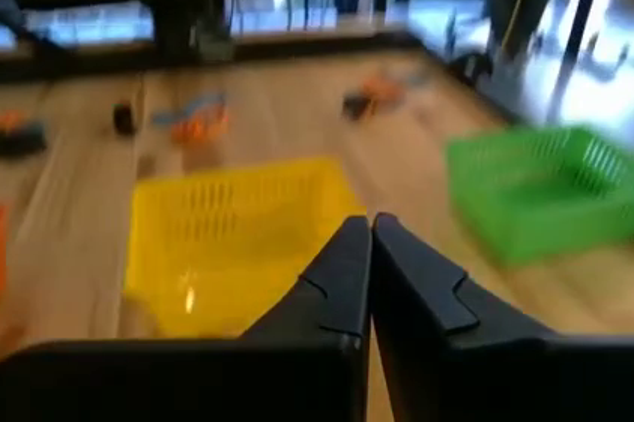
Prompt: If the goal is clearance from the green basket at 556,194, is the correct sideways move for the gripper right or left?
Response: left

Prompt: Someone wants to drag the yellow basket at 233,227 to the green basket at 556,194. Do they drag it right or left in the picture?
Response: right

